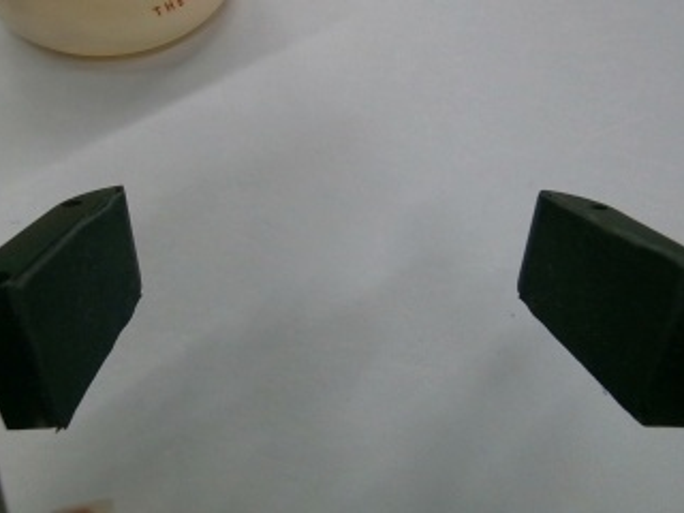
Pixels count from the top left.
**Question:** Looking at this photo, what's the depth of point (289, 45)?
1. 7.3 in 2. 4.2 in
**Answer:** 1.

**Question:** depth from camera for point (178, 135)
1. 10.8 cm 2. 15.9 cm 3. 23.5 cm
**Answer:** 2.

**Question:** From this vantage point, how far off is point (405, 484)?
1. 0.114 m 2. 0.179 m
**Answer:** 1.

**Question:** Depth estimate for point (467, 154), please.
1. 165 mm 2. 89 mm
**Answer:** 1.

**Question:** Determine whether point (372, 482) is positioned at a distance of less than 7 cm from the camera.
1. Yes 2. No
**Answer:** 2.

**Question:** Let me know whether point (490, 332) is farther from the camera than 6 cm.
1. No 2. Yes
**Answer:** 2.

